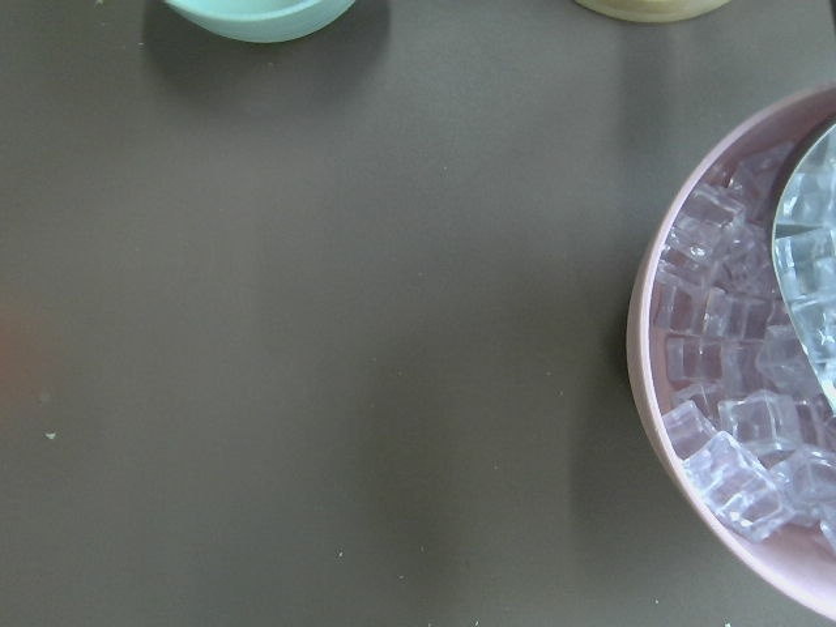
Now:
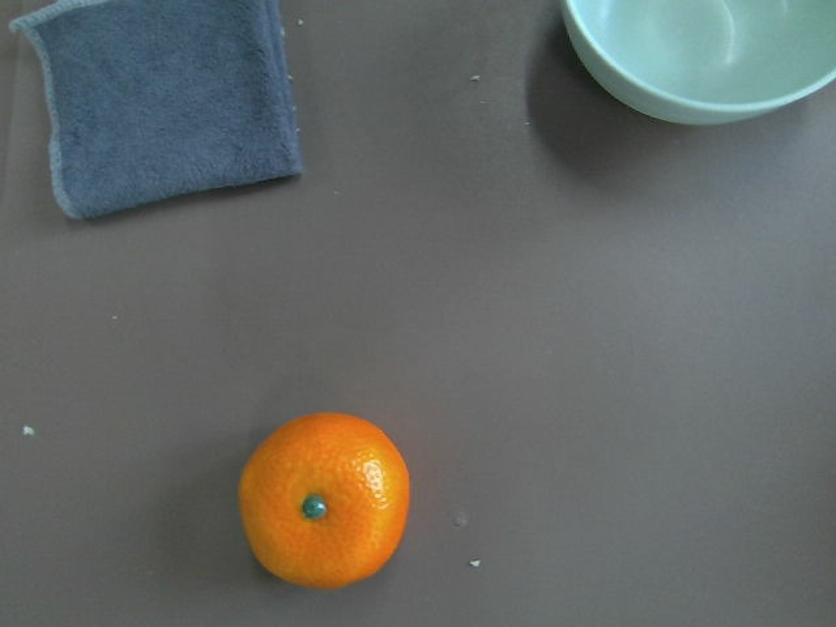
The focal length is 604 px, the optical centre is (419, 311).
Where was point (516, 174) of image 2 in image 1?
[126, 89]
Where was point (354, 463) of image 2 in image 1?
out of view
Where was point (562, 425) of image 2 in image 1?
[144, 313]
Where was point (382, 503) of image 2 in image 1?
out of view
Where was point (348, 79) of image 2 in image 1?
out of view
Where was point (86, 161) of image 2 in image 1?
out of view
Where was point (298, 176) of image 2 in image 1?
out of view
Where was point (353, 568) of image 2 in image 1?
out of view
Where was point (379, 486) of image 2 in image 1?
out of view
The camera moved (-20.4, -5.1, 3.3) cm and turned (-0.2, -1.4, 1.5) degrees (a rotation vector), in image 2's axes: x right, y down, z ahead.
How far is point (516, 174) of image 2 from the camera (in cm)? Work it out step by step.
Match in image 1: (126, 89)
Lens distortion: small
Without the rotation = (126, 89) rotated by (0.2, 1.4, -1.5) degrees = (138, 97)
Disparity in x = 138 - 516 = -378 px
Pixels from centre = 138 - 419 = -281 px
Depth = (focal length × move right - pixels from centre × move ahead) / disparity = (604 × (-20.4) - (-281) × 3.3) / (-378) = (-12321.6 - (-927.3)) / (-378) = -11394.3 / (-378) = 30.1 cm
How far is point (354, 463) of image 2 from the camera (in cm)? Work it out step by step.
Match in image 1: out of view, so can't triangulate
Estimated depth ≈ 23.6 cm
